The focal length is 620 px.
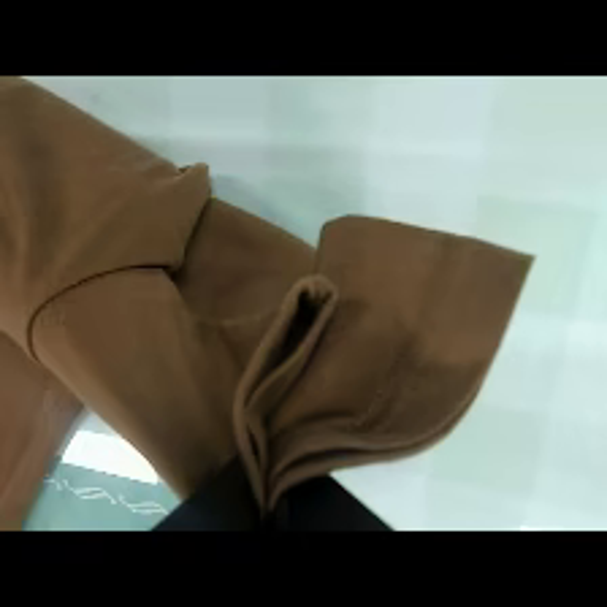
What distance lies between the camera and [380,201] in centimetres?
24.0

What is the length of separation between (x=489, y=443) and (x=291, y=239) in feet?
0.387

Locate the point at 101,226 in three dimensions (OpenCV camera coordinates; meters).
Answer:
(-0.063, -0.043, 0.243)

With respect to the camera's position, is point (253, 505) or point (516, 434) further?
point (516, 434)

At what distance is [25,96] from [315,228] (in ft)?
0.429

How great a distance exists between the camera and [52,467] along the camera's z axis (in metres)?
0.347

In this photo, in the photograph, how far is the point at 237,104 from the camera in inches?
9.59

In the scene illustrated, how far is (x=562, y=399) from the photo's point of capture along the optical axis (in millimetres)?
244

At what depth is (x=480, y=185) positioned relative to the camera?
22.7cm

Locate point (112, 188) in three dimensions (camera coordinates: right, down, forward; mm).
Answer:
(-60, -59, 247)

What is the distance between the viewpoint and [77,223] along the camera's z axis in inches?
9.56

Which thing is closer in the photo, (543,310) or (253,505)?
(253,505)

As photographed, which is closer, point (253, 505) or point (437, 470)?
point (253, 505)

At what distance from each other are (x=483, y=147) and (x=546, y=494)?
14.4 cm

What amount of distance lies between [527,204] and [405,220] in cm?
4.3

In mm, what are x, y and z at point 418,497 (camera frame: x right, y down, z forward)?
(70, 72, 280)

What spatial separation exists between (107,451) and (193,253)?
0.133 meters

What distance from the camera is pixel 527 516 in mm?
267

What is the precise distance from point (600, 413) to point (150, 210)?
0.193 m

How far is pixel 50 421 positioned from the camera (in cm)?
32.8

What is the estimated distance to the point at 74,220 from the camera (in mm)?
243
